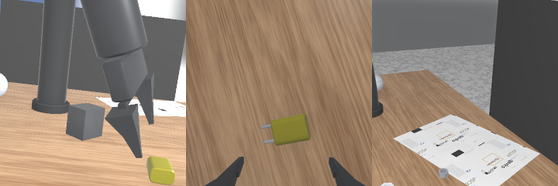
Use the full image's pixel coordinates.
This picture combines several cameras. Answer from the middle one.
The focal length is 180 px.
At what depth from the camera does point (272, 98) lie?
0.774ft

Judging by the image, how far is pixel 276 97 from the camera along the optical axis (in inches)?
9.24

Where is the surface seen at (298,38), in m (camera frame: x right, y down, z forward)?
(0.026, -0.071, 0.230)

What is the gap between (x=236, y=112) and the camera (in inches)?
9.84

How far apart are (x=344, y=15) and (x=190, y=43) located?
0.738ft

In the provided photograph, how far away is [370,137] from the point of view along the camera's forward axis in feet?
0.655

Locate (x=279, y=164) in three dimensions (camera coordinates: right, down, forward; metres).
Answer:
(0.001, 0.093, 0.229)

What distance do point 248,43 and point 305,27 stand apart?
82mm

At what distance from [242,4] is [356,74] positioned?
0.186m

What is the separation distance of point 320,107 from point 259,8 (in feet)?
0.522

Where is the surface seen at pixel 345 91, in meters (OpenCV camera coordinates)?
(0.081, -0.002, 0.210)

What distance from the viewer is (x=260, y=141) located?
0.780ft

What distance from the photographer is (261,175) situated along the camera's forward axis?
23.5 cm

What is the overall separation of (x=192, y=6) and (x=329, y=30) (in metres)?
0.212

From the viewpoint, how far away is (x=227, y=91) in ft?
0.838

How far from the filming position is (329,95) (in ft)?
0.706

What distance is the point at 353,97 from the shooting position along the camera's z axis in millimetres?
207
